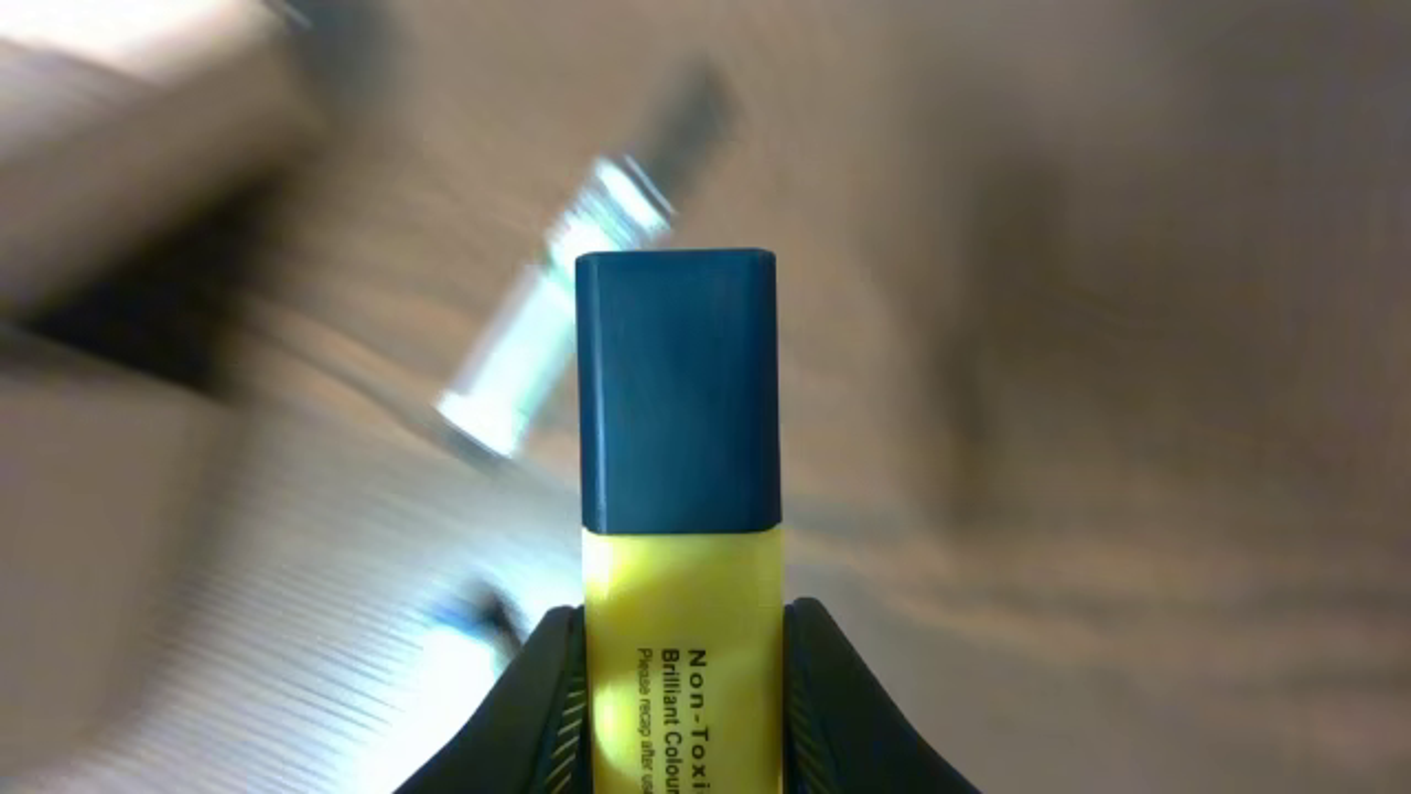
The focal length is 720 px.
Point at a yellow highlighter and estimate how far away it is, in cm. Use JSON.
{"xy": [677, 334], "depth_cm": 8.0}
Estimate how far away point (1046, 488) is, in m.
0.209
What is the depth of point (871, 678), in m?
0.073
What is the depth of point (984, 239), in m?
0.217
